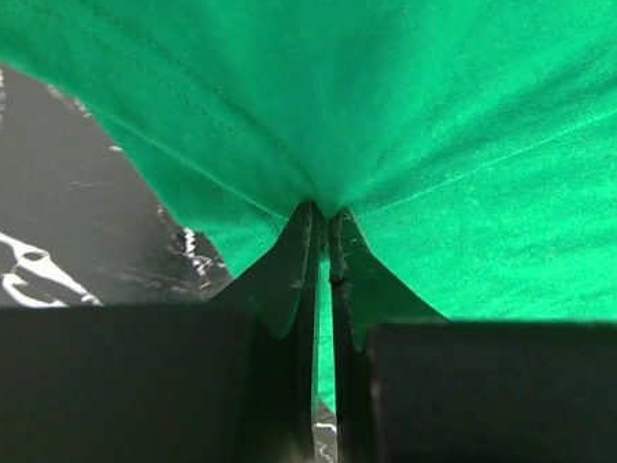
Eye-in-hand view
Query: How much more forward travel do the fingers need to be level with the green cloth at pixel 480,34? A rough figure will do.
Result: 0.02 m
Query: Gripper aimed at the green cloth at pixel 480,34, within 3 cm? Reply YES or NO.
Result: NO
